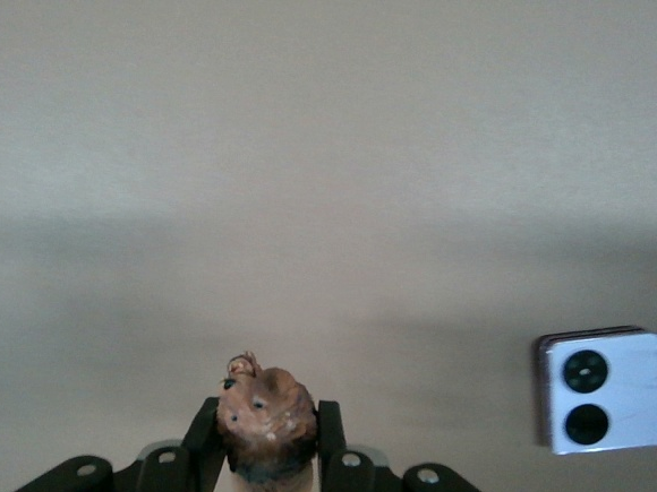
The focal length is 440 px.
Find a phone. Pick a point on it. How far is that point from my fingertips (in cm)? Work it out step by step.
Where the fingertips would meet: pixel (270, 442), depth ≈ 16.4 cm
Phone: pixel (595, 373), depth ≈ 29.6 cm
Ahead = object depth − fingertip depth = 29.6 − 16.4 = 13.2 cm
Right of the fingertips ≈ 21.3 cm
Down from the fingertips ≈ 0.4 cm
Distance = √(ahead² + right² + down²) = √(13.2² + 21.3² + 0.4²) = 25.1 cm
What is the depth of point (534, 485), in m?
0.329
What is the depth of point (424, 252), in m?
0.307
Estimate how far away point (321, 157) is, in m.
0.301
